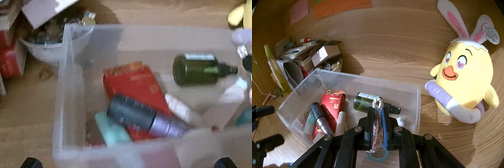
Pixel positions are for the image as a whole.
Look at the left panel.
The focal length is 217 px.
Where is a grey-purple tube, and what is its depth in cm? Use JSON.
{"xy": [143, 115], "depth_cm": 20.2}
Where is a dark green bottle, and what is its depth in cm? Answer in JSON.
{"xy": [196, 69], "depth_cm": 25.4}
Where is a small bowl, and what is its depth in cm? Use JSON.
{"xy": [45, 48], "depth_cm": 24.3}
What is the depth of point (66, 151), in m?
0.121
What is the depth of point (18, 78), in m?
0.275
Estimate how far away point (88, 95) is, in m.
0.259
